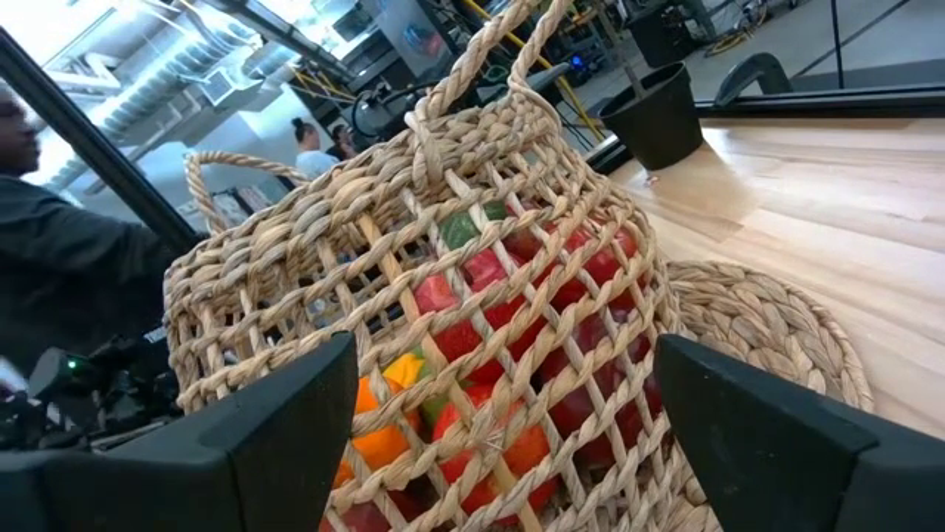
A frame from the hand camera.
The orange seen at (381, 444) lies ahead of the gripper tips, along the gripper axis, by 5.8 centimetres.
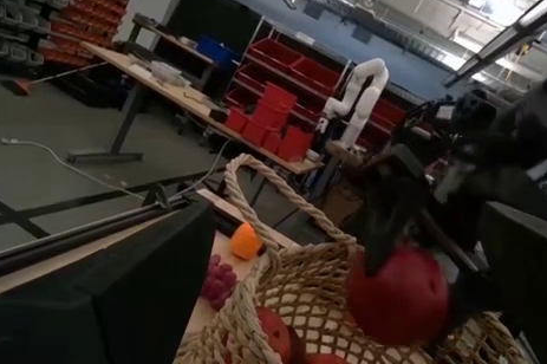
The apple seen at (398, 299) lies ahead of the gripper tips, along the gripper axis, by 13.8 centimetres.
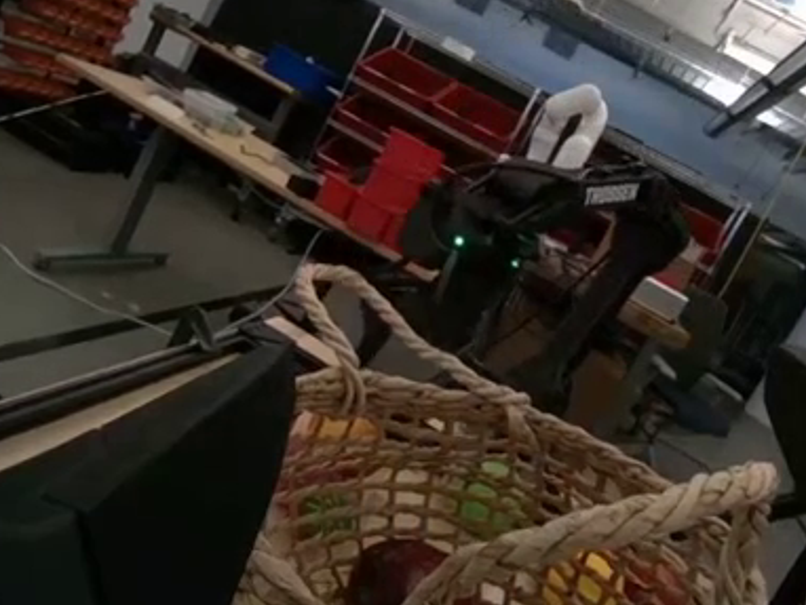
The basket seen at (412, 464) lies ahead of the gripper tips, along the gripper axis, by 27.9 centimetres.
